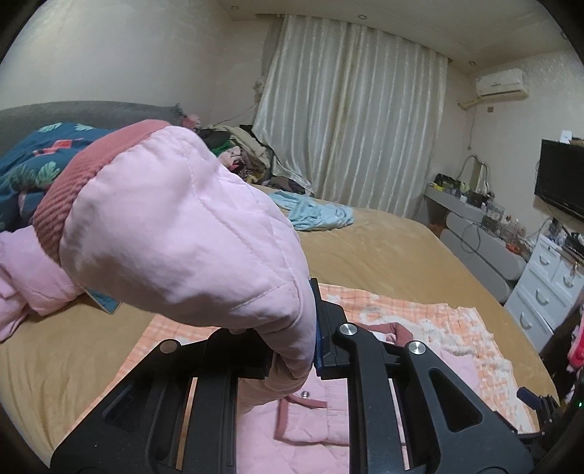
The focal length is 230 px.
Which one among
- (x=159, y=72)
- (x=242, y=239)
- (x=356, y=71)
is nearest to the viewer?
(x=242, y=239)

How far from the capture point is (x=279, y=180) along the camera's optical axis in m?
2.428

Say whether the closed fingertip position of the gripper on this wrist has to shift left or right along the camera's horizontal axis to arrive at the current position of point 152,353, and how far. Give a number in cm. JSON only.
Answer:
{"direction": "left", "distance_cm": 5.0}

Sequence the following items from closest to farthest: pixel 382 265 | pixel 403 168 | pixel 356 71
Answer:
pixel 382 265
pixel 356 71
pixel 403 168

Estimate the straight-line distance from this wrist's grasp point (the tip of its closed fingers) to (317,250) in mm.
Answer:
773

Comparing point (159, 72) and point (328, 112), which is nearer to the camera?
point (159, 72)

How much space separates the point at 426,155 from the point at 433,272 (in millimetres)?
2132

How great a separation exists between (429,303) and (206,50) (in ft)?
10.100

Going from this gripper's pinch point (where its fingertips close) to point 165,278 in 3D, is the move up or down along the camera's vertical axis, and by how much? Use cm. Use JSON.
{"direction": "up", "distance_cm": 2.4}

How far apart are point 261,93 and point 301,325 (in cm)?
287.0

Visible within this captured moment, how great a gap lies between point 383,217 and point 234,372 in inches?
62.43

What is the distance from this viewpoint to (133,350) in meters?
0.337

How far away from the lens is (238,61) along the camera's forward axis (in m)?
2.248

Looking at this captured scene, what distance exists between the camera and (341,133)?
7.883 feet

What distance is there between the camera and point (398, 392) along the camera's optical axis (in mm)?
59

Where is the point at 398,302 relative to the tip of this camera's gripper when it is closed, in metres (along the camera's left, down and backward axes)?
(-0.328, 0.181, -0.484)

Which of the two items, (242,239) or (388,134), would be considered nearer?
(242,239)

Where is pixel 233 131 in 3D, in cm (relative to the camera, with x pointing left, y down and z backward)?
(57.5, -99.4, -201.3)

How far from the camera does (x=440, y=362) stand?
5.6cm

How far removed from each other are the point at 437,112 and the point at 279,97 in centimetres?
199.8

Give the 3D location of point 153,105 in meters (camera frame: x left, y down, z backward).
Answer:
(1.207, -1.112, -1.463)

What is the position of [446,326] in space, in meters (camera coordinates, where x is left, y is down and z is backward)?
(-0.465, 0.284, -0.511)

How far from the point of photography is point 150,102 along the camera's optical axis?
4.623 ft

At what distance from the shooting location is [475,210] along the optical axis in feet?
5.451

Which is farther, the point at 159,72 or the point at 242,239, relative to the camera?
the point at 159,72

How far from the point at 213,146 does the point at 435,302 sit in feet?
6.221

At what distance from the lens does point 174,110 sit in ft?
5.290
